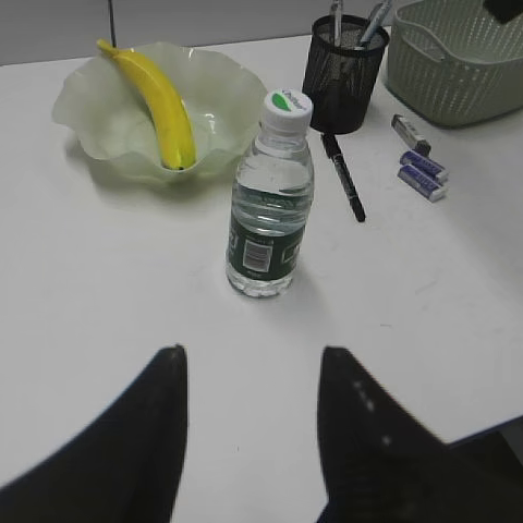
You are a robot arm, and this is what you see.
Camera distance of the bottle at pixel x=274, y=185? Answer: 358 millimeters
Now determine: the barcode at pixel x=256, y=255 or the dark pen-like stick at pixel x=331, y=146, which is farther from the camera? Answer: the dark pen-like stick
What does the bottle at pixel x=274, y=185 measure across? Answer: 56 millimeters
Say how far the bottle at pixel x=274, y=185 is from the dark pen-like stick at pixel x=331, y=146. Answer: 244 millimeters
